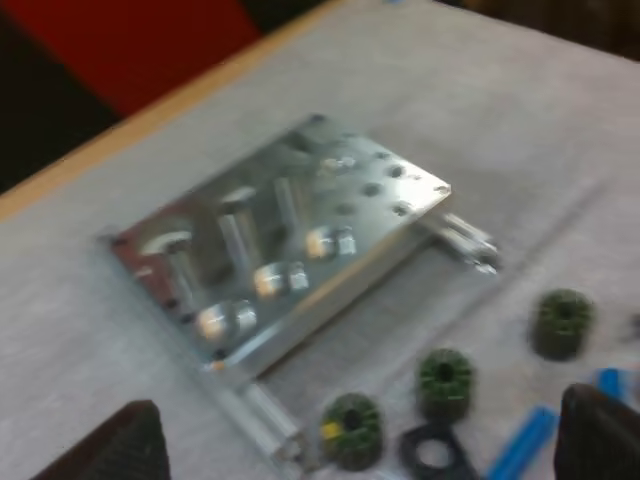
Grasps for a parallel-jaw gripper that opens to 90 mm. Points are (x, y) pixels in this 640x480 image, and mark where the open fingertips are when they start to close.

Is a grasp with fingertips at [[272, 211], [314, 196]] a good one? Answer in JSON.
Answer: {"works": true}

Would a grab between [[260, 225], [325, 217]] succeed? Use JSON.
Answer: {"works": false, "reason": "misses"}

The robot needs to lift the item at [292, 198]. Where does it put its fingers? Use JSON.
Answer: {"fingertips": [[258, 213], [326, 193]]}

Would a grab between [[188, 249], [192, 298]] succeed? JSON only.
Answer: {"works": true}

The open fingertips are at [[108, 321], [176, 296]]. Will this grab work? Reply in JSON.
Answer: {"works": false, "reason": "finger_hits_object"}

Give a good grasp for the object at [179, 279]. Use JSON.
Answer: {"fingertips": [[151, 286], [216, 263]]}

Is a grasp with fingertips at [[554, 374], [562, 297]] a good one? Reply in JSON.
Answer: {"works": true}

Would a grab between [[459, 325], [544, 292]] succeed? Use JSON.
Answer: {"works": false, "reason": "misses"}

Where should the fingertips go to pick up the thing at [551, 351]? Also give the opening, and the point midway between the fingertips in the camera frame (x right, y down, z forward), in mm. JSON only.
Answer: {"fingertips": [[517, 324], [603, 345]], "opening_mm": 60, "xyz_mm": [166, 62, 450]}

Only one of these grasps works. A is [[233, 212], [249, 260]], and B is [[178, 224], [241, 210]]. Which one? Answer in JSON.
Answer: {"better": "A", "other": "misses"}

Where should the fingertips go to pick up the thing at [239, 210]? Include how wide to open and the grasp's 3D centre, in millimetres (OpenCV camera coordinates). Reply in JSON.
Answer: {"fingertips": [[199, 244], [282, 227]], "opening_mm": 68, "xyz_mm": [-73, -12, 486]}

